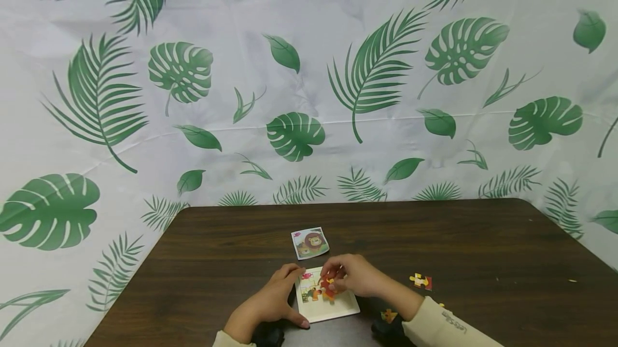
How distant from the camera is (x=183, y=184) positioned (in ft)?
2.155

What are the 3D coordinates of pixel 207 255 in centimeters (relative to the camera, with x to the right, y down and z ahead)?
(-23.3, 21.3, 54.6)

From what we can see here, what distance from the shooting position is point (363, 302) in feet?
1.475

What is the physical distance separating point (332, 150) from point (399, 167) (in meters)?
0.195

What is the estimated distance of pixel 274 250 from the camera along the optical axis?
55.0cm

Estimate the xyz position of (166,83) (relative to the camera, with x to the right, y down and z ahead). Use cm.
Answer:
(-31.2, -22.6, 51.6)

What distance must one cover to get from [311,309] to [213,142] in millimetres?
480

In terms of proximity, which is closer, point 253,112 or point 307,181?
point 253,112

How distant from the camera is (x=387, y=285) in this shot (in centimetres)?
35.0

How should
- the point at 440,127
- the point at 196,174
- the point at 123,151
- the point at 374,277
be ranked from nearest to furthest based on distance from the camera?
the point at 374,277
the point at 123,151
the point at 440,127
the point at 196,174

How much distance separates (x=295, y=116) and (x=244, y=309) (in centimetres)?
44.5

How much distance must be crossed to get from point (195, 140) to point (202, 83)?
15.8 cm

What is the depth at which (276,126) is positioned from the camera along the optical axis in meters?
0.576

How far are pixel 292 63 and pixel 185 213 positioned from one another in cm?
55.2

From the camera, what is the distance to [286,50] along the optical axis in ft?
1.573

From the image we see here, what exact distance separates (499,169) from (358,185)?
1.277ft

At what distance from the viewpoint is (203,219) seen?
65.9 cm

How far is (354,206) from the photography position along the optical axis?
0.695 metres

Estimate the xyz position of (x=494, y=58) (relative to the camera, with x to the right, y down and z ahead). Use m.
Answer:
(0.397, -0.272, 0.487)

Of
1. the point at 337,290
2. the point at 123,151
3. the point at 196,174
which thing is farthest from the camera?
the point at 196,174

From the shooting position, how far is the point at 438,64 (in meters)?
0.495

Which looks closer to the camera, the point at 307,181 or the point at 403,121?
the point at 403,121

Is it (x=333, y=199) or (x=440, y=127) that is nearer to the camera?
(x=440, y=127)
